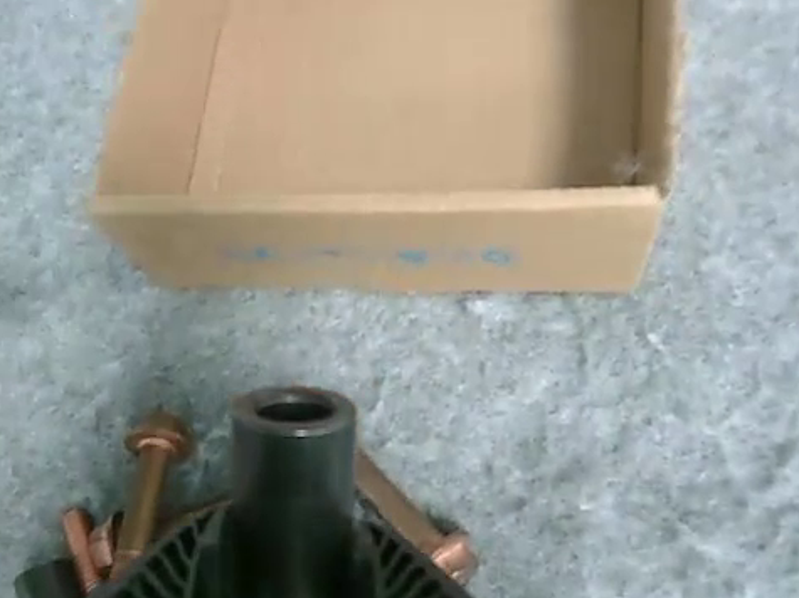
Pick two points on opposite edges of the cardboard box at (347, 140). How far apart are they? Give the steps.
Physical span ≈ 15.2 cm
Opposite edges: (106, 140), (673, 140)
Span in pixels = 673 - 106 = 567 px
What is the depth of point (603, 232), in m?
0.185
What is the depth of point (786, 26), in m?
0.227
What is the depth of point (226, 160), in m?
0.266
